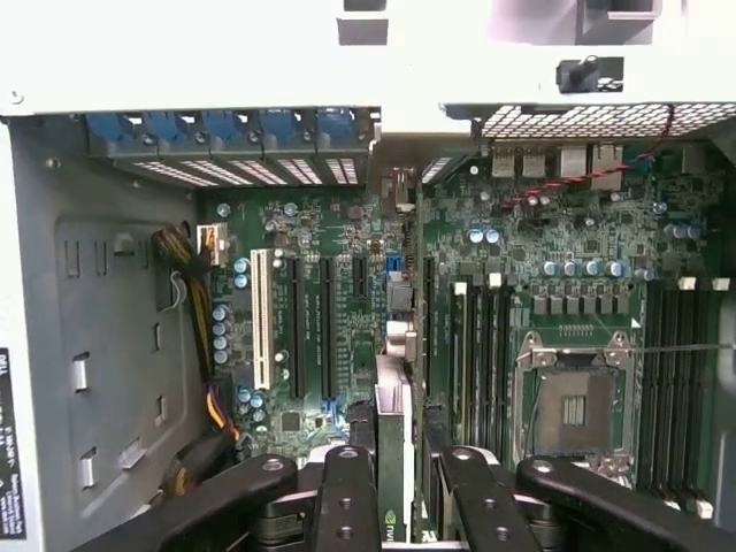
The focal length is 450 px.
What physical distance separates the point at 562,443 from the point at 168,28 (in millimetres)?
369

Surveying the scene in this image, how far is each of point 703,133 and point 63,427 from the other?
0.316m

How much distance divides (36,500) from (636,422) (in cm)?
31.8

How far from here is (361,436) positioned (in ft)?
0.409

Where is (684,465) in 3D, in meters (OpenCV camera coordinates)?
(0.207, 0.119, 0.291)

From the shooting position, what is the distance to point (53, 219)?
0.510 ft

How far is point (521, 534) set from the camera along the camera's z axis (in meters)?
0.073

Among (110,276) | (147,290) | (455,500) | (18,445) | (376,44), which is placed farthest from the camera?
(376,44)

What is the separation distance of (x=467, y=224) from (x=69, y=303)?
0.211 meters

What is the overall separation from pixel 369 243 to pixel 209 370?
12.8 centimetres

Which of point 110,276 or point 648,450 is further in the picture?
point 648,450

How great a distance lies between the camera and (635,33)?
267 mm

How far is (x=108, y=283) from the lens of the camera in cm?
18.8

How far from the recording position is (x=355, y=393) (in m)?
0.290

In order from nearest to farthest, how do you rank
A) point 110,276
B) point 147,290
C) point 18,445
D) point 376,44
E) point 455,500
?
1. point 455,500
2. point 18,445
3. point 110,276
4. point 147,290
5. point 376,44

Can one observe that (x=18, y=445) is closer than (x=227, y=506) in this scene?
No

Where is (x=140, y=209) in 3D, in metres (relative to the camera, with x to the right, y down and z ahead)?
(-0.108, -0.034, 0.214)

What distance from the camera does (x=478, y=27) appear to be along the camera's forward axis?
286 millimetres

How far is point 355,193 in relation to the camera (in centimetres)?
28.0

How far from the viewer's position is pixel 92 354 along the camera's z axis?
0.177 metres

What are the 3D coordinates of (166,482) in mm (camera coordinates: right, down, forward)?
(-103, 103, 230)

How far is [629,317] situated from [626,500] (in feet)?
0.756

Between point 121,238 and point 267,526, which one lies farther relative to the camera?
point 121,238
